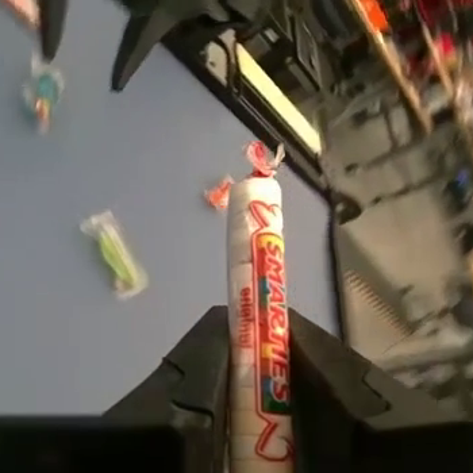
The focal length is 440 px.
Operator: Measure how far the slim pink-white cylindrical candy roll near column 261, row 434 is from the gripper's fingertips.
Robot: About 0.036 metres.
